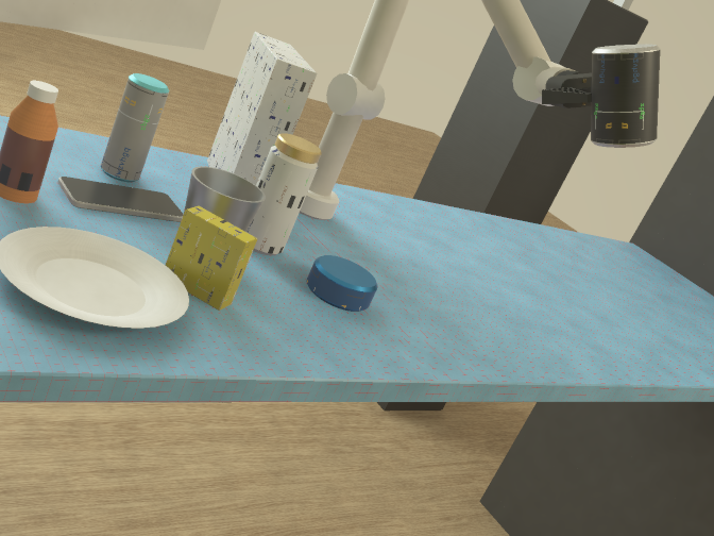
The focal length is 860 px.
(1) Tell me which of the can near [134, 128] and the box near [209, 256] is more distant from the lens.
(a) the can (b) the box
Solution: a
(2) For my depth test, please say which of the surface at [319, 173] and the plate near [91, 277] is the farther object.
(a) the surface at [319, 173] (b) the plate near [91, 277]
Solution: a
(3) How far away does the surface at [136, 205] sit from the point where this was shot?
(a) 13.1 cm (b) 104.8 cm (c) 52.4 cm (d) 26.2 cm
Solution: b
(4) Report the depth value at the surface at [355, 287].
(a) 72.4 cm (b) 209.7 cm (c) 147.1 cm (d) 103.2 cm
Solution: d
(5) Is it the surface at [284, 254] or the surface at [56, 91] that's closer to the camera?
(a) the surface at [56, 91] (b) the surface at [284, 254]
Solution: a
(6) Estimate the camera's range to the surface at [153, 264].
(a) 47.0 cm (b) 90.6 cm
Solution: b
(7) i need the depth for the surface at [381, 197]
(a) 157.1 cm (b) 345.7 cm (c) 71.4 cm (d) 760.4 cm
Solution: a
